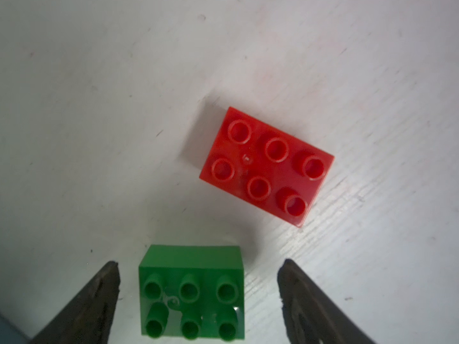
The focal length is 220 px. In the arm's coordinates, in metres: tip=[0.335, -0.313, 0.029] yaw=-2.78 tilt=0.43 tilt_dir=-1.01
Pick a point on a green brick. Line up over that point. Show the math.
Green brick: pixel (192, 292)
Where the gripper would land: (201, 271)
Offset right in the picture ~ -0.003 m
Offset up in the picture ~ -0.008 m
Picture right, in the arm's axes = (cos(yaw), sin(yaw)) = (cos(-2.78), sin(-2.78)) = (-0.935, -0.354)
Picture up, in the arm's axes = (-sin(yaw), cos(yaw)) = (0.354, -0.935)
Move = offset right * picture right + offset up * picture up = -0.003 * (-0.935, -0.354) + (-0.008) * (0.354, -0.935) = (0.000, 0.009) m
New position = tip + move = (0.335, -0.313) + (0.000, 0.009) = (0.335, -0.304) m
Length of the move = sqrt(0.000**2 + 0.009**2) = 0.009 m
Already lined up (within 0.02 m)? 0.009 < 0.02, so yes
